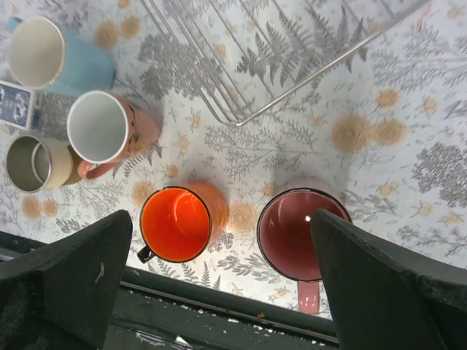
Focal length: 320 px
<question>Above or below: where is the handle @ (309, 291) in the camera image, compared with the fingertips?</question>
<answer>Below.</answer>
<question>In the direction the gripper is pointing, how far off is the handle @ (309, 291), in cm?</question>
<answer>2.8</answer>
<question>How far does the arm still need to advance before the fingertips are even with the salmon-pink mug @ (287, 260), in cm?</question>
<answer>5.9</answer>
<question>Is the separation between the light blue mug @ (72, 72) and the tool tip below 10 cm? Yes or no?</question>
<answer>No.</answer>
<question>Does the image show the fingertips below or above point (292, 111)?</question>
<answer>Below.</answer>
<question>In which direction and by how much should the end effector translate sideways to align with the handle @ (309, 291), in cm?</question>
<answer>right: 8.3</answer>
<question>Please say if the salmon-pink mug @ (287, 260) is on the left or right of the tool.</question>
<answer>right</answer>
